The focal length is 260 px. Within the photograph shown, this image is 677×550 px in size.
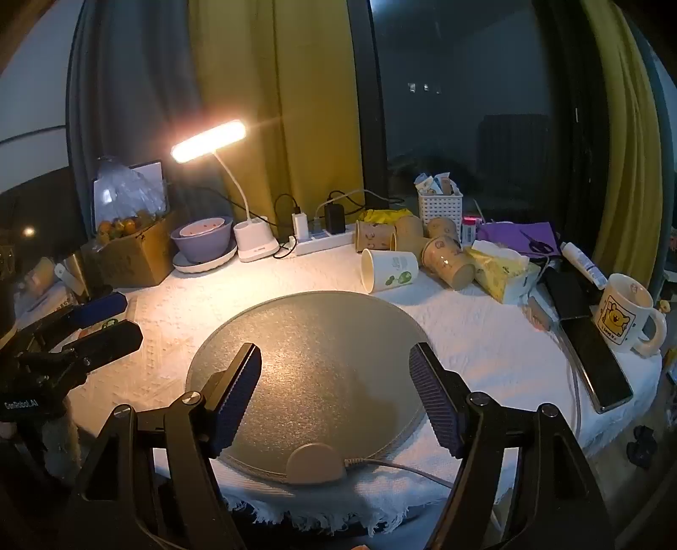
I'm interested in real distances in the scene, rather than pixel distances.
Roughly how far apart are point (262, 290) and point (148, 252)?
0.30 metres

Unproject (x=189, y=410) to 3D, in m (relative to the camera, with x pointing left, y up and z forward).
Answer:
(0.044, -0.040, 0.063)

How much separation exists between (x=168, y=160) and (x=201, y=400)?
75.8 centimetres

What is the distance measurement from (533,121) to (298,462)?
3.877 feet

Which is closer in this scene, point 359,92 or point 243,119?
point 243,119

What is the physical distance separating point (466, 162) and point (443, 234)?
15.22 inches

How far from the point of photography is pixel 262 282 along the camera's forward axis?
1.650 feet

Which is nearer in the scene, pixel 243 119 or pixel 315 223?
pixel 243 119

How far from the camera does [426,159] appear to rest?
66.1 cm

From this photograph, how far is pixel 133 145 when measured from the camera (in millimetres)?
504

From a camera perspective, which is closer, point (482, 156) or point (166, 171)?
point (166, 171)

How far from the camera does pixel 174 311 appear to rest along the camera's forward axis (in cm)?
42.8

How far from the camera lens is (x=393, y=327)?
347mm

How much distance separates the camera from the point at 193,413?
0.06 m

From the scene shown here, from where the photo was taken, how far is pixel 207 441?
0.06m

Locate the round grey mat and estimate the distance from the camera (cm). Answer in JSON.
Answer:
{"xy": [305, 381], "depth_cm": 27.9}

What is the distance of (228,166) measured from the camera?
54.1cm

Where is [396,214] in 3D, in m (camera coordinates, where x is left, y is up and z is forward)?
(-0.146, 0.150, 0.600)
